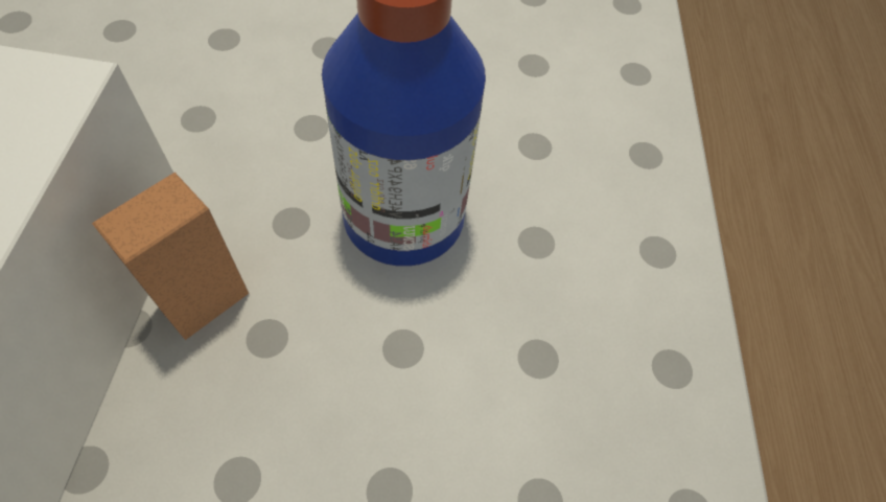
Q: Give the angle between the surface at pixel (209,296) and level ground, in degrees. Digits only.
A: 90
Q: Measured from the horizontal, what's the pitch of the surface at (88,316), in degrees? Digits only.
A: 90
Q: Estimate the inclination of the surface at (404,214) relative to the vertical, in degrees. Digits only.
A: 0
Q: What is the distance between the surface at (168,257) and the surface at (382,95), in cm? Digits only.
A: 9.5
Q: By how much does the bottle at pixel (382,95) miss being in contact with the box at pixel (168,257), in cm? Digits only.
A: 5.1
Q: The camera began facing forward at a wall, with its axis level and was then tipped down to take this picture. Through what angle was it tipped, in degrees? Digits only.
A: 60
